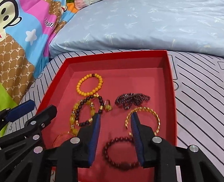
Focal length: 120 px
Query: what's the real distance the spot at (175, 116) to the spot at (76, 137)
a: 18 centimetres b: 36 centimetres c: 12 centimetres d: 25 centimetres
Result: c: 12 centimetres
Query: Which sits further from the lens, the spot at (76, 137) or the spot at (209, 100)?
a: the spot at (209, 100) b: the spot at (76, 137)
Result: a: the spot at (209, 100)
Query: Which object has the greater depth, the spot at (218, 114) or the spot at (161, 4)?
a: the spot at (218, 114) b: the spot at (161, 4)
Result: b: the spot at (161, 4)
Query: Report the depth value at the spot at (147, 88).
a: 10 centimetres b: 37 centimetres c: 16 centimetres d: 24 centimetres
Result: d: 24 centimetres
